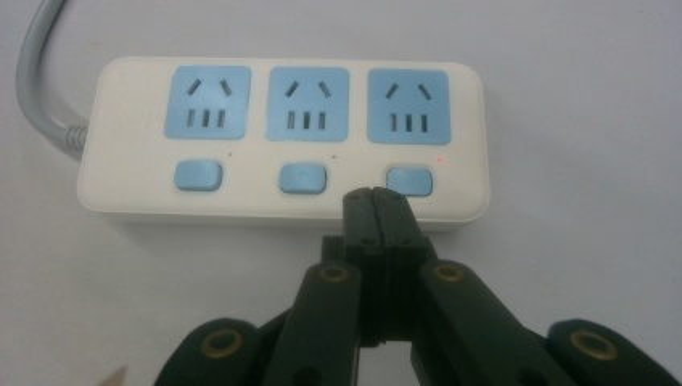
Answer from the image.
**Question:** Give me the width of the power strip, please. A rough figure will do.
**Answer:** About 3in.

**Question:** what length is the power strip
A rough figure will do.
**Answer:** About 6in.

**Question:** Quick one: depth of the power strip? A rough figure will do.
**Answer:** About 6in.

